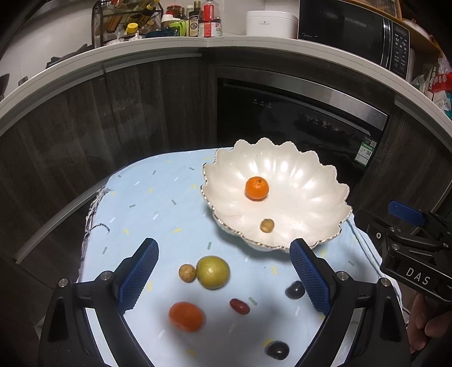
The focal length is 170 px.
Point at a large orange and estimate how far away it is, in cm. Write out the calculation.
Pixel: (256, 187)
Opposite edges: (245, 188), (269, 188)
Size in pixels = 269 - 245 = 24 px
Actual size ≈ 4.7 cm
Depth = focal length * actual size / size in pixels = 170 * 4.7 / 24 = 33.3 cm
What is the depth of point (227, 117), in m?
0.634
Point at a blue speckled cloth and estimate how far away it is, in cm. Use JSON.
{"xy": [154, 199], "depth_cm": 34.2}
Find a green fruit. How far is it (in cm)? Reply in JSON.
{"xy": [212, 269], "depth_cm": 20.5}
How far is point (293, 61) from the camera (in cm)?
35.2
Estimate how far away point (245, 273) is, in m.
0.239
